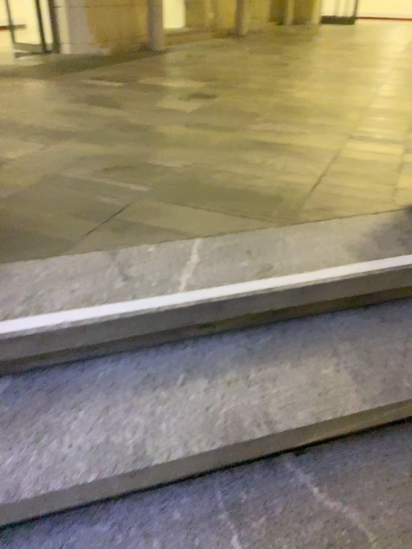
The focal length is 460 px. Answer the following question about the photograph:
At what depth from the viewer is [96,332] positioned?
1.16 meters

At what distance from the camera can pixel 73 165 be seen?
6.97ft

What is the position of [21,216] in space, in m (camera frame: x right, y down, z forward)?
(-0.66, -0.19, 1.65)

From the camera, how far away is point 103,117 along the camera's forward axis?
291cm

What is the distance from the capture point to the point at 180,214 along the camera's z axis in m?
1.68

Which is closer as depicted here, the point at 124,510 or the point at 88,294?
the point at 124,510

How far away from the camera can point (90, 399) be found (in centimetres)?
112

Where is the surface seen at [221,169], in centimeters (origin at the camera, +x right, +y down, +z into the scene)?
(7, -45, 211)

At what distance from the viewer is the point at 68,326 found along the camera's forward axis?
1.13 m

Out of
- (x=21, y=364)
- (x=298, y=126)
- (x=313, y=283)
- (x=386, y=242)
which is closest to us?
(x=21, y=364)

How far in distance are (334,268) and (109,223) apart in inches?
30.6

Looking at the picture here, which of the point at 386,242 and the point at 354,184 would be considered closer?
the point at 386,242

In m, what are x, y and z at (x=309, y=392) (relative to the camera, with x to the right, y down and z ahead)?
(0.26, 0.31, 1.15)

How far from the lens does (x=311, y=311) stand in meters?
1.41

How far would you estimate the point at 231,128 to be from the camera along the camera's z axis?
2746mm

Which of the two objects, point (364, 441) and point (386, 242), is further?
point (386, 242)

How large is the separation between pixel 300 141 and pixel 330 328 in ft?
4.82

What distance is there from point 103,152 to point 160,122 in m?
0.69

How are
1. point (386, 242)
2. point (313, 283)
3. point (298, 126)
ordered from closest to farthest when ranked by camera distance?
1. point (313, 283)
2. point (386, 242)
3. point (298, 126)

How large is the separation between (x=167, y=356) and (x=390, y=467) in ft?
2.07

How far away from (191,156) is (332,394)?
1.47 m

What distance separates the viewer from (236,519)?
40.4 inches

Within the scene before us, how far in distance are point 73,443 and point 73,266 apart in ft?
1.75
